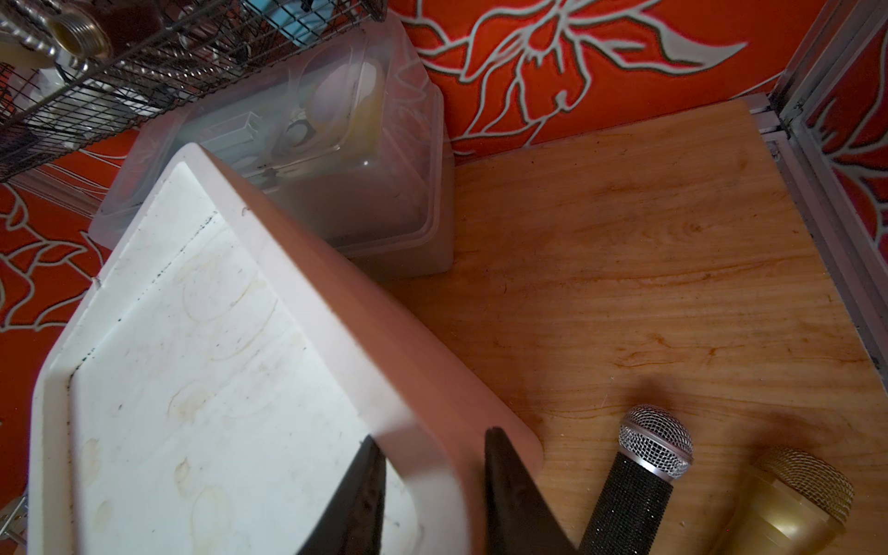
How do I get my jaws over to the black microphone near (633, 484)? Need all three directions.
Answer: Right: 15.6 centimeters / down: 16.2 centimeters / forward: 8.8 centimeters.
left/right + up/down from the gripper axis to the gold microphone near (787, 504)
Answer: Right: 23.7 centimeters / down: 13.7 centimeters.
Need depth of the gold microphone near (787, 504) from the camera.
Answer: 21.0 centimeters.
